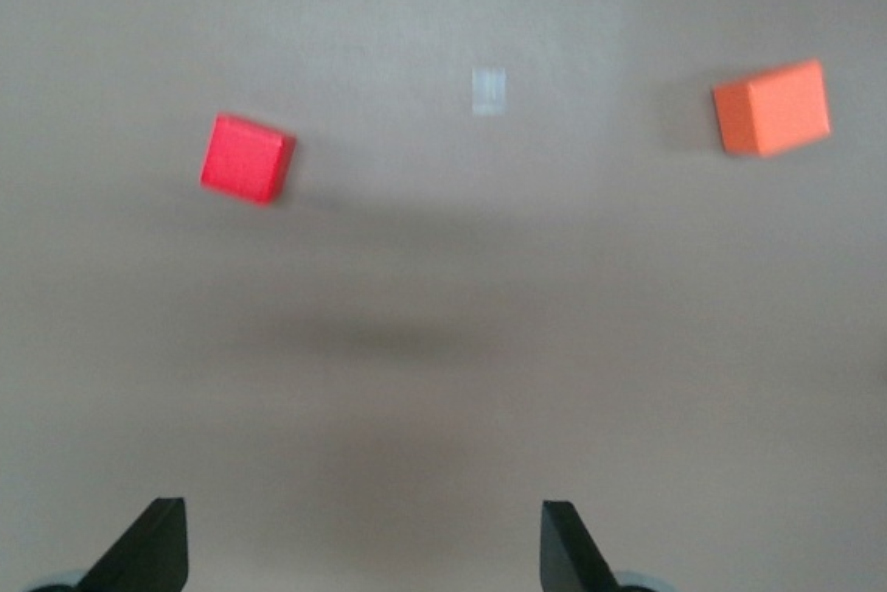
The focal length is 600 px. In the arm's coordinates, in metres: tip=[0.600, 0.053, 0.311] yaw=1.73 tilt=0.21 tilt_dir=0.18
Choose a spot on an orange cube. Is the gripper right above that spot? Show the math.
Orange cube: at (774, 109)
Spot straight below the gripper: (388, 245)
Offset right in the image ≈ 0.265 m
Offset up in the image ≈ 0.098 m
Image right, in the arm's axes = (cos(yaw), sin(yaw)) = (cos(1.73), sin(1.73)) = (-0.159, 0.987)
Image up, in the arm's axes = (-sin(yaw), cos(yaw)) = (-0.987, -0.159)
Move = offset right × image right + offset up × image up = 0.265 × (-0.159, 0.987) + 0.098 × (-0.987, -0.159) = (-0.139, 0.246) m
Target = tip + move = (0.600, 0.053) + (-0.139, 0.246) = (0.461, 0.299) m
Length of the move = √((-0.139)² + 0.246²) = 0.283 m
Lined up (within 0.02 m)? 0.283 ≥ 0.02, so no
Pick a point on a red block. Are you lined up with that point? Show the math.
Red block: at (249, 154)
Spot straight below the gripper: (388, 245)
Offset right in the image ≈ -0.091 m
Offset up in the image ≈ 0.075 m
Image right, in the arm's axes = (cos(yaw), sin(yaw)) = (cos(1.73), sin(1.73)) = (-0.159, 0.987)
Image up, in the arm's axes = (-sin(yaw), cos(yaw)) = (-0.987, -0.159)
Move = offset right × image right + offset up × image up = -0.091 × (-0.159, 0.987) + 0.075 × (-0.987, -0.159) = (-0.060, -0.102) m
Target = tip + move = (0.600, 0.053) + (-0.060, -0.102) = (0.540, -0.049) m
Length of the move = √((-0.060)² + (-0.102)²) = 0.118 m
Lined up (within 0.02 m)? 0.118 ≥ 0.02, so no
